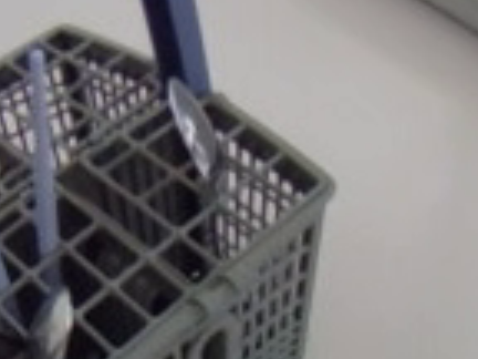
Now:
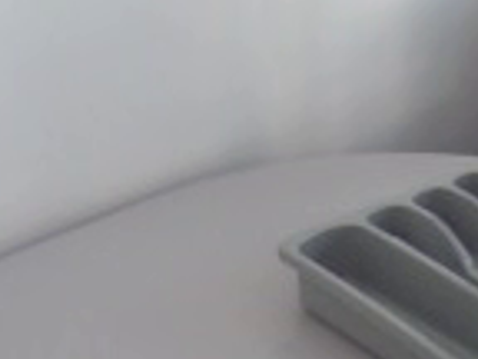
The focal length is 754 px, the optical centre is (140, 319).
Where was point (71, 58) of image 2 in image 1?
out of view
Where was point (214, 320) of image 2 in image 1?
out of view
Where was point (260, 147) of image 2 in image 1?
out of view
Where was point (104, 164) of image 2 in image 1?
out of view
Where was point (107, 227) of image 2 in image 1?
out of view
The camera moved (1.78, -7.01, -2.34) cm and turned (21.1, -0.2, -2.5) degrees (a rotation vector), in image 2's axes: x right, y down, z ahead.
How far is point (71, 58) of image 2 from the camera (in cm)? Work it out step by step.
In image 1: out of view, so can't triangulate
Depth: about 72.5 cm
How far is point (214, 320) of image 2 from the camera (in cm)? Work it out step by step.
In image 1: out of view, so can't triangulate
Depth: about 63.2 cm
